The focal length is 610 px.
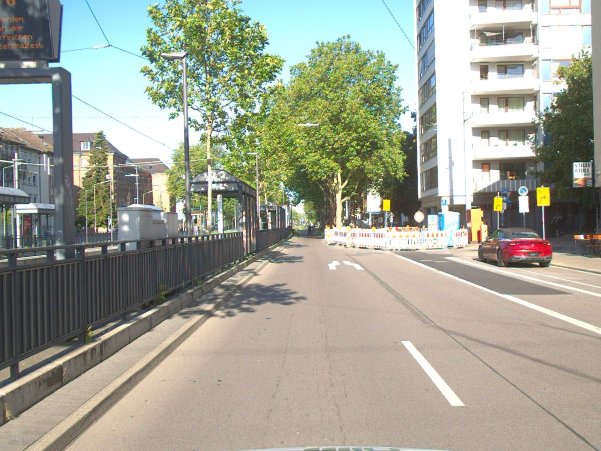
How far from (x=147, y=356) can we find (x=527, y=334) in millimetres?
5229

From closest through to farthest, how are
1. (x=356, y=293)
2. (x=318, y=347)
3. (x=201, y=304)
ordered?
(x=318, y=347) → (x=201, y=304) → (x=356, y=293)

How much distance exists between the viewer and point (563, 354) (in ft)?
23.8

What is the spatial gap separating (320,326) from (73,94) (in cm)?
467

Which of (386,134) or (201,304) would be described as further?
(386,134)

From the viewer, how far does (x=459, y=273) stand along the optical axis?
19.0 metres

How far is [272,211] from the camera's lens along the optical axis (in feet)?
158

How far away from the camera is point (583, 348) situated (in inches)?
298

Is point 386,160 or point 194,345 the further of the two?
point 386,160

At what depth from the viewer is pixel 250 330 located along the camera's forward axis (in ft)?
29.3

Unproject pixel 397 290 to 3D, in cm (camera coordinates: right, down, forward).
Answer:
(231, 146, 1431)

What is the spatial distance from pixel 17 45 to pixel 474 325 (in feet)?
23.6

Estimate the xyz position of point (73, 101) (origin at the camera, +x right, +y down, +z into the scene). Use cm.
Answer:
(-241, -126, 653)

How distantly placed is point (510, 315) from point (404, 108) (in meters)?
56.0

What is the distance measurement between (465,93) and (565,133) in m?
14.6

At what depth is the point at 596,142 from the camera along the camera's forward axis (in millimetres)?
27060

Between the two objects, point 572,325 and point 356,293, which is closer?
point 572,325

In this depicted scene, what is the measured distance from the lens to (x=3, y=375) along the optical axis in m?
4.83

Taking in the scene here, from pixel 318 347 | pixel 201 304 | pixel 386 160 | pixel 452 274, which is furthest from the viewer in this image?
pixel 386 160

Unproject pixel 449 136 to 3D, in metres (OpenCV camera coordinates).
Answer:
(13.19, -7.48, 53.31)

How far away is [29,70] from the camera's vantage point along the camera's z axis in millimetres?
6192

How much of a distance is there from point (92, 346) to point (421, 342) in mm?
4164

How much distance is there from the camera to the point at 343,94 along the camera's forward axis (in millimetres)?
57611
